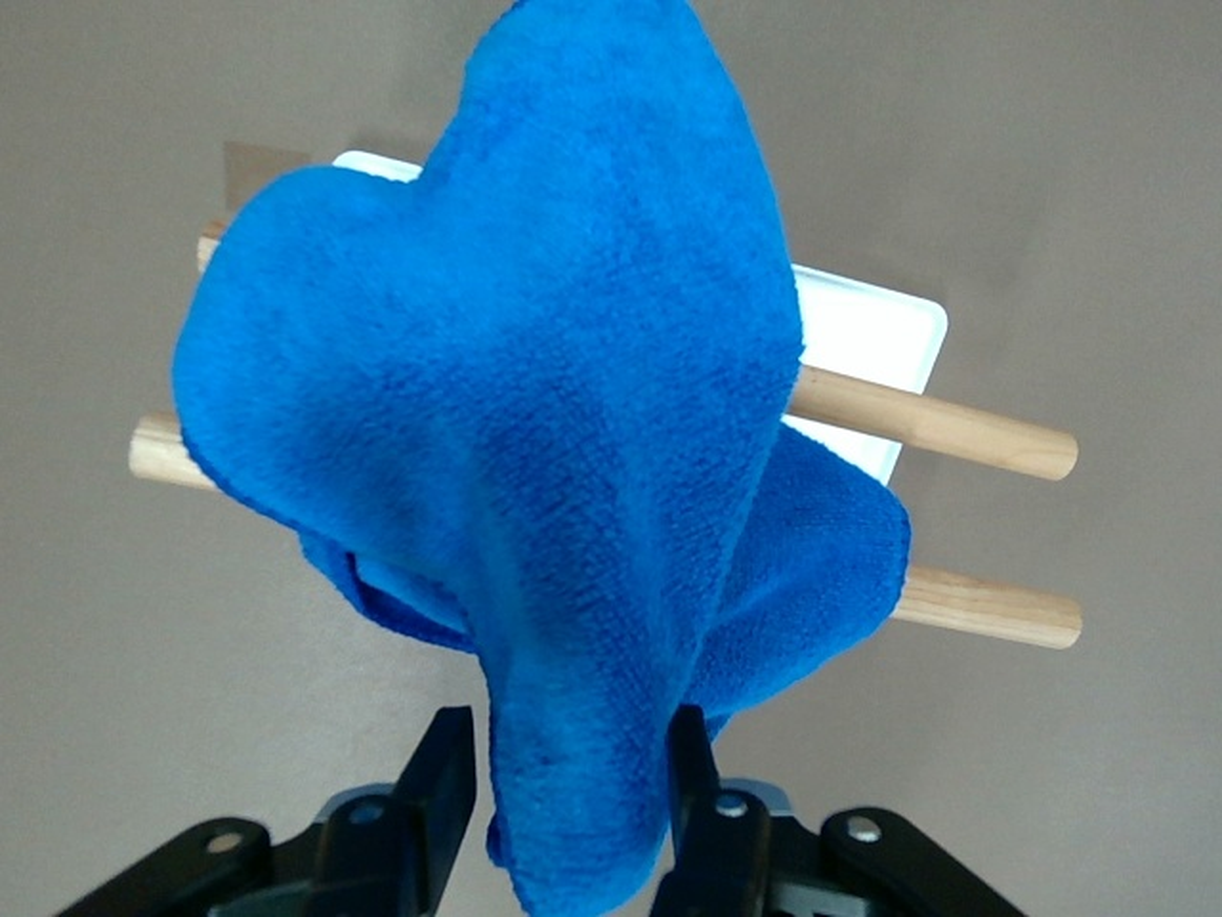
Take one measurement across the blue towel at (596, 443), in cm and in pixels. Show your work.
True size ≈ 14.5 cm
Endpoints: (405, 183), (779, 691)
Apparent size = √((779 - 405)² + (691 - 183)²) = 631 px
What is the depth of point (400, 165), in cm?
26.1
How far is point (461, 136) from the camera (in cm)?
14.7
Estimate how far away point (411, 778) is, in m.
0.130
